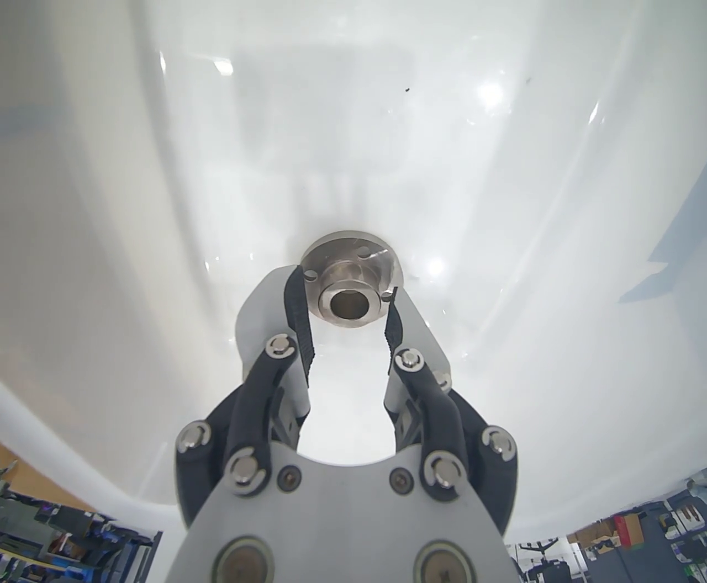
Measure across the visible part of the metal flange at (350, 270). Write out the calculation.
Physical size ≈ 5.0 cm
Edges: (343, 231), (362, 325)
Size in pixels = √((362 − 343)² + (325 − 231)²) = 96 px
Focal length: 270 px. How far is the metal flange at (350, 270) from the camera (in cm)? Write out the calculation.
Distance = focal length × physical size ÷ size in pixels = 270 × 5.0 ÷ 96 = 14.1 cm
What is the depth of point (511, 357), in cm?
18.4
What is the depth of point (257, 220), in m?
0.13
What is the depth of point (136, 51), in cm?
8.7
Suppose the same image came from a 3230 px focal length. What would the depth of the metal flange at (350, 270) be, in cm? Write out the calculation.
Distance = focal length × physical size ÷ size in pixels = 3230 × 5.0 ÷ 96 = 168.2 cm
